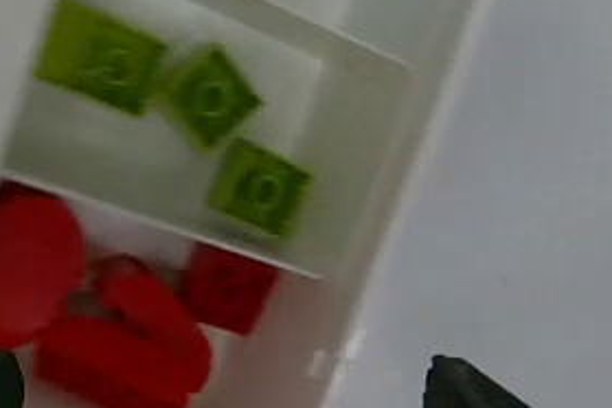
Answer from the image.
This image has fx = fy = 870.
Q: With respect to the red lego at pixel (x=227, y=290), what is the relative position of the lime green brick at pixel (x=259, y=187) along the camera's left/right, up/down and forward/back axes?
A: 0.014 m right, 0.043 m up and 0.003 m back
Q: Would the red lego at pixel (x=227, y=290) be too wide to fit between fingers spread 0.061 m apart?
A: No
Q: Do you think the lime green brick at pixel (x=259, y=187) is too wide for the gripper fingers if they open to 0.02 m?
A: Yes
